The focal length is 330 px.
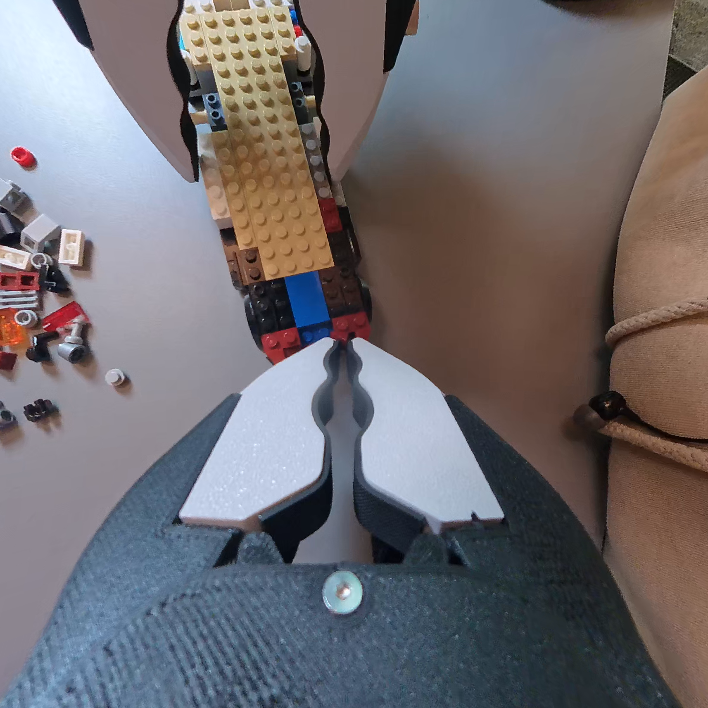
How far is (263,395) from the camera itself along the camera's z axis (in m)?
0.094

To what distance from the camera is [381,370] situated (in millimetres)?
106

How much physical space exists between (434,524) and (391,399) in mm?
37

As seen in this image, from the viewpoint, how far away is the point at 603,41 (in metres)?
0.214

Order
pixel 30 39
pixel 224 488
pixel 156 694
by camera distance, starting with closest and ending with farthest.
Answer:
pixel 156 694
pixel 224 488
pixel 30 39

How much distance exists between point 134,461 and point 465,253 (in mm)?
199

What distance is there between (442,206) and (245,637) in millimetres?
199

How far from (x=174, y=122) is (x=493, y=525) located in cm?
16.2

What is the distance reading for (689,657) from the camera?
0.430 ft

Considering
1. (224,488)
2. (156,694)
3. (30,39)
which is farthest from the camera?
(30,39)

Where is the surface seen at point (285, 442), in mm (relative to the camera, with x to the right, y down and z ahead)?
(-17, 21, 79)

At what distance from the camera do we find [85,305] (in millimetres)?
156

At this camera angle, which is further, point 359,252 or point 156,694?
point 359,252

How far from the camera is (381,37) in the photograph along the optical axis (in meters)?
0.110

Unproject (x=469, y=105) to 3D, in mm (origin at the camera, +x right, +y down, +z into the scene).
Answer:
(66, -142, 197)

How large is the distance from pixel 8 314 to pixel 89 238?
4.9 centimetres

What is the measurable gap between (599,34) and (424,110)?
0.419ft

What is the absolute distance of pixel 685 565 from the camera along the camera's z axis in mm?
135

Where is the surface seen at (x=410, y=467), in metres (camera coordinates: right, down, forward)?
(0.013, 0.025, 0.074)

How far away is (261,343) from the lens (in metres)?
0.149

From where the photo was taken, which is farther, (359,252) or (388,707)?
(359,252)

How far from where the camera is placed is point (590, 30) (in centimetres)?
21.4
